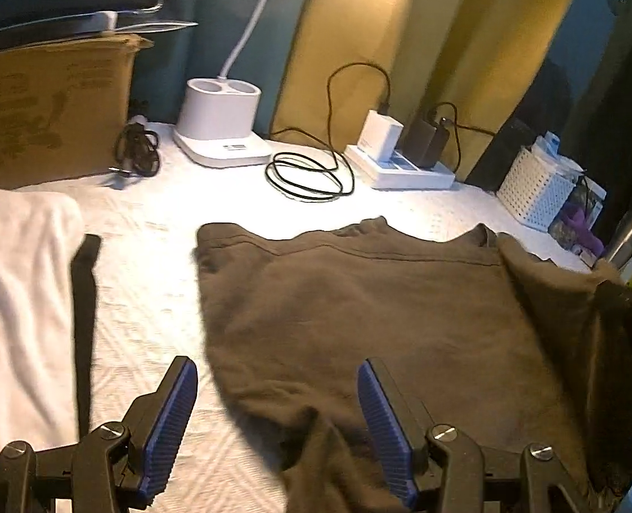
Prompt: What's the range from the camera to the surface at <27, 156>? No need to be exact.
Response: It's 0.21 meters away.

Prompt: Which of the surface at <183, 461> and the surface at <147, 72> is at the front, depth-wise?
Response: The surface at <183, 461> is the nearer one.

Prompt: So how far away from us is the surface at <250, 145> in this picture? No need to be exact.
Response: Estimated at 0.38 meters.

Prompt: Camera distance of the surface at <201, 431>? No need to be exact.
Response: 0.15 meters.

